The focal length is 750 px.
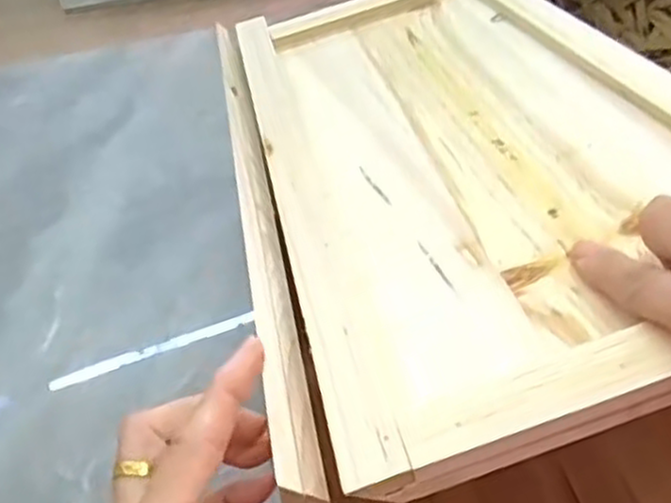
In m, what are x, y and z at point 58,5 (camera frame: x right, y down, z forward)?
(-0.403, -0.359, 1.088)

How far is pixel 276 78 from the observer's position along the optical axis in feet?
1.750

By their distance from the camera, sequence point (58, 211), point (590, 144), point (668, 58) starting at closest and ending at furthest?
point (590, 144), point (58, 211), point (668, 58)

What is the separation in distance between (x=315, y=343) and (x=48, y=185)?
55.7 cm

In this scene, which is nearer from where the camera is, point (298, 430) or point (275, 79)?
point (298, 430)

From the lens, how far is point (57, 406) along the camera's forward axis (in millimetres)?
599

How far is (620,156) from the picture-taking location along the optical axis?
1.267 feet

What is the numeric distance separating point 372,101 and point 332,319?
0.201m

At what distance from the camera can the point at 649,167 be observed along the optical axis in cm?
37.2

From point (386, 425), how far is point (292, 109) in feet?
0.884

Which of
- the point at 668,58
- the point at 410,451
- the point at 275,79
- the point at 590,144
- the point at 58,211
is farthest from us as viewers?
the point at 668,58

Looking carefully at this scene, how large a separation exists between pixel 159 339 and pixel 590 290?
0.422m

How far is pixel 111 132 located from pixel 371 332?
615 millimetres

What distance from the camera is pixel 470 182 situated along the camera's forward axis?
402mm

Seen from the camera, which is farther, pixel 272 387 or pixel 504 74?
pixel 504 74

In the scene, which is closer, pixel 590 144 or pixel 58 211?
pixel 590 144

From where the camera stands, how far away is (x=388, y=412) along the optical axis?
0.288 meters

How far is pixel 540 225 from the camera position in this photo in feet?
1.196

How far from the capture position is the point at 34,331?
2.167 feet

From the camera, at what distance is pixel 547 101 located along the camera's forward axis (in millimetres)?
444

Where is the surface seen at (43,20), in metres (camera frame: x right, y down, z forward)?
(-0.415, -0.330, 1.064)

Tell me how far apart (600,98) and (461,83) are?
0.091 meters

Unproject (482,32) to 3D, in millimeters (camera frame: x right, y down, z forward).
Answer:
(105, -156, 527)
